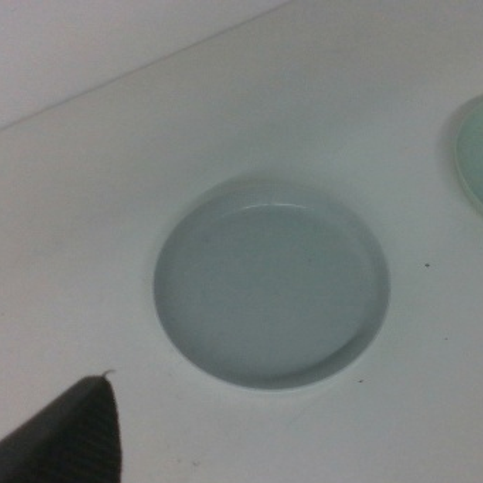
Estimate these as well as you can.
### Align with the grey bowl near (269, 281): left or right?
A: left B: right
A

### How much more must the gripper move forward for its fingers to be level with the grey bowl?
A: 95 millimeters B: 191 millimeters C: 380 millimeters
C

